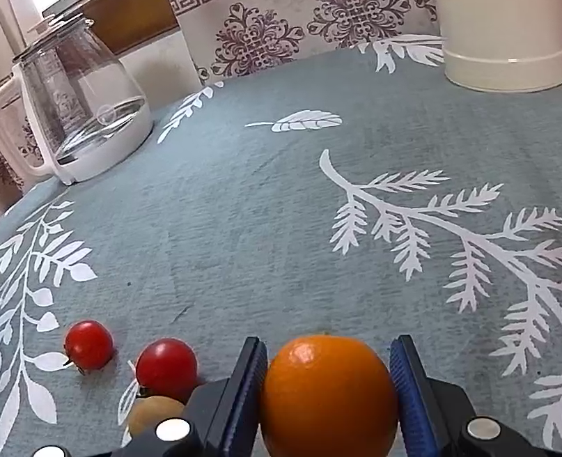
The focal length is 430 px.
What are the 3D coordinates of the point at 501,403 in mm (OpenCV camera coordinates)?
(76, 62, 127)

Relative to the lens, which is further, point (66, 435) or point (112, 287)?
point (112, 287)

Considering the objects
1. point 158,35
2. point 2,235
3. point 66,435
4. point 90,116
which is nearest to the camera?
point 66,435

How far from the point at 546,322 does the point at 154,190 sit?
1.050ft

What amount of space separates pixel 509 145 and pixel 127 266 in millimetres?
269

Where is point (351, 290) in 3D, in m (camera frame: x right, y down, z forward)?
(0.033, 0.029, 0.197)

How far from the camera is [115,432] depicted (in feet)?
0.584

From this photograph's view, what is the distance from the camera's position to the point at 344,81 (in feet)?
1.379

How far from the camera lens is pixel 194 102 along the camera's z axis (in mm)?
545

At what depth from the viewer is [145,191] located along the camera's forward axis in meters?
0.375

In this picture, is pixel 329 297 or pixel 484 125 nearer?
pixel 329 297

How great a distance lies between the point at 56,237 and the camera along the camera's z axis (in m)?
0.380

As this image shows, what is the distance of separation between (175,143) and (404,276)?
329 mm

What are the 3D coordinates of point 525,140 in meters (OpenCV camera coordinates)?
(0.154, -0.058, 0.238)

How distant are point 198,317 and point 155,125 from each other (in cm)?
39.2

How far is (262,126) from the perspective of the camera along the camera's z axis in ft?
1.286

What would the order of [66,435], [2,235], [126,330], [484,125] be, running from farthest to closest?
1. [2,235]
2. [484,125]
3. [126,330]
4. [66,435]

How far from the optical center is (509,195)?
205 millimetres

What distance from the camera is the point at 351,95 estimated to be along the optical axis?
15.04 inches

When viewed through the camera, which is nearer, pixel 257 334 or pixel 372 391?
pixel 372 391

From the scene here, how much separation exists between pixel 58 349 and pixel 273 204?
0.172 m

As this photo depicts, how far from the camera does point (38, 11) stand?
1.975 feet

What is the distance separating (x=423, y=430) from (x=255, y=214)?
214 millimetres
